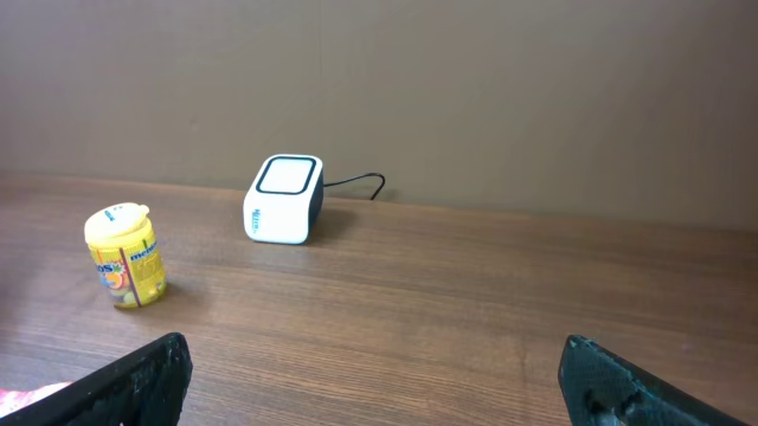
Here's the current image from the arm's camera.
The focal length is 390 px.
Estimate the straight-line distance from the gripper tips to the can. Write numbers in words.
thirty-six centimetres
